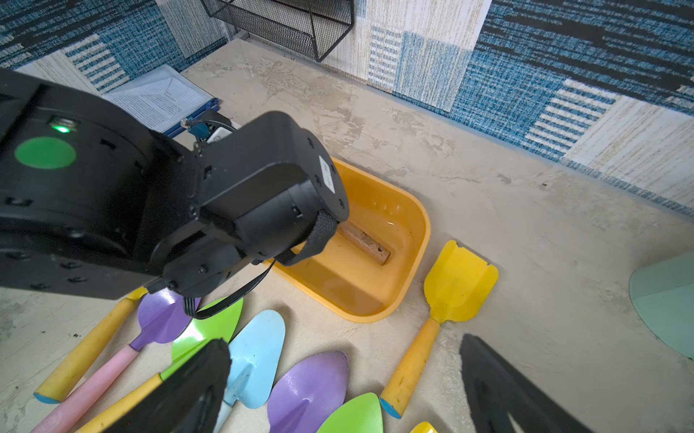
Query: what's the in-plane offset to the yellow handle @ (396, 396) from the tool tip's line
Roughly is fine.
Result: Right: 0.05 meters, down: 0.18 meters
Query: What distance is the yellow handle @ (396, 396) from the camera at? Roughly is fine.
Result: 0.25 meters
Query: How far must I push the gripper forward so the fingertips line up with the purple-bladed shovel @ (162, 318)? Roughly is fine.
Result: 0.16 meters
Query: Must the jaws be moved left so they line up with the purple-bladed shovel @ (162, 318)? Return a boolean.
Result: True
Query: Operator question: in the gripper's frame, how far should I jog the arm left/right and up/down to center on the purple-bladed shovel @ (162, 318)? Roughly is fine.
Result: Left: 0.23 meters, down: 0.16 meters
